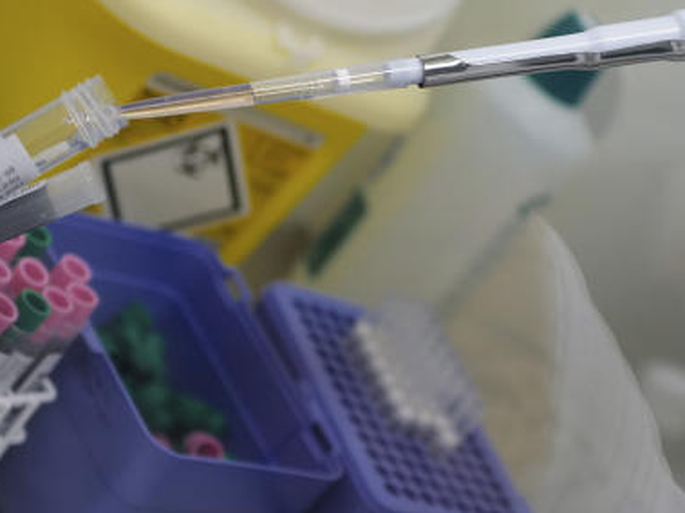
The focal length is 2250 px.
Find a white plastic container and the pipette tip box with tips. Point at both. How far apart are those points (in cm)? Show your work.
White plastic container: pixel (456, 186), depth ≈ 92.9 cm
Pipette tip box with tips: pixel (279, 488), depth ≈ 76.7 cm
Gap in the image plane ≈ 13.6 cm
Depth gap = 92.9 - 76.7 = 16.2 cm
Total distance = √(gap in the image plane² + depth gap²) = √(13.6² + 16.2²) = 21.2 cm
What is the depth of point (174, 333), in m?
0.855
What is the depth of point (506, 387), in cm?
82.3
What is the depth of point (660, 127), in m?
0.926
